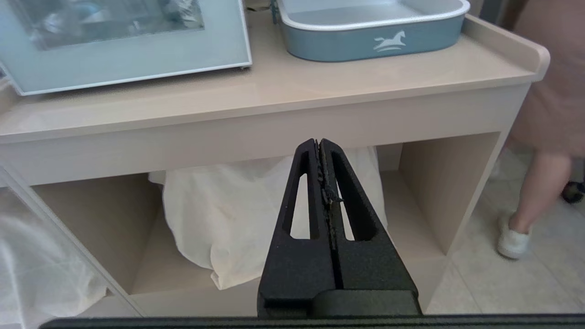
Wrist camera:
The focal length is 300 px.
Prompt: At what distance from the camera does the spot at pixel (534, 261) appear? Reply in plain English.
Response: That's 115.0cm.

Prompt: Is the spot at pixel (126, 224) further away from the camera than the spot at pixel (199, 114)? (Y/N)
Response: Y

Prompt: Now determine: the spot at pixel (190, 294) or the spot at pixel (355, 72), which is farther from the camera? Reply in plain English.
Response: The spot at pixel (190, 294) is farther.

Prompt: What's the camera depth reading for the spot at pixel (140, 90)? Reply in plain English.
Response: 48.9cm or so.

